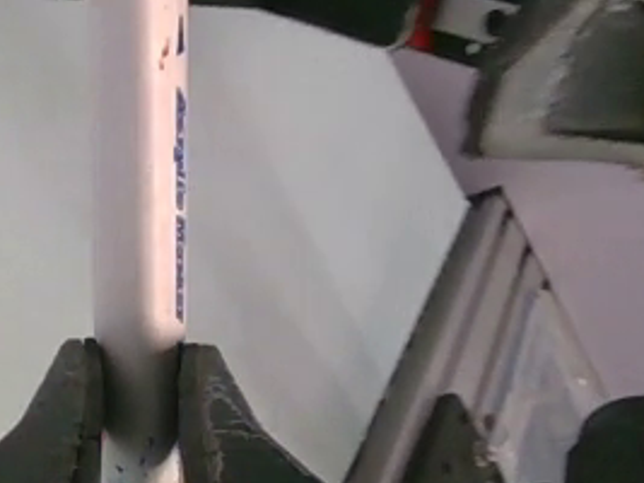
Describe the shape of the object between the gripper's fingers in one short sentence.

It is a long, straight, narrow cylinder.

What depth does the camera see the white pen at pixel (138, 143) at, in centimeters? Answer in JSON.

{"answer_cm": 12.3}

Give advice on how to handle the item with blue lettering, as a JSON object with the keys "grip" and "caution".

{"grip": "Hold it by its sides with gentle, even pressure from both fingers.", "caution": "Avoid squeezing too hard or letting it slip or twist, since its surface is smooth and rounded."}

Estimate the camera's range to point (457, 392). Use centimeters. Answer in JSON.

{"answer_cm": 57.5}

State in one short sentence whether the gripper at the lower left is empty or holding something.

It is holding something between its two dark fingers.

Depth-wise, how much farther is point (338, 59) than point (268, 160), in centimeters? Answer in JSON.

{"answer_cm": 10.0}

